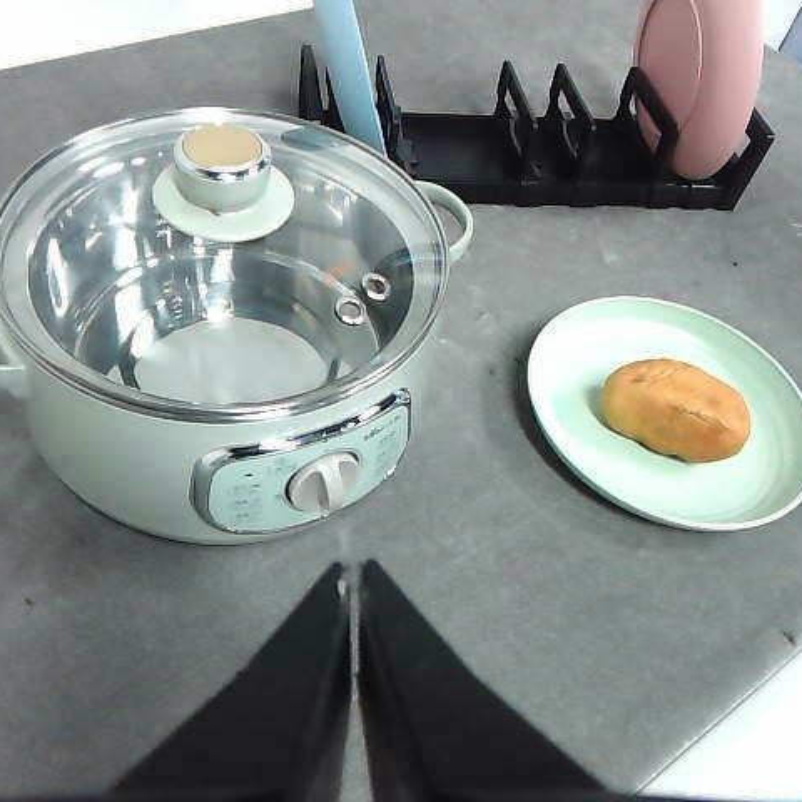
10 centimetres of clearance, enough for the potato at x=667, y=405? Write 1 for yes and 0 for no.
1
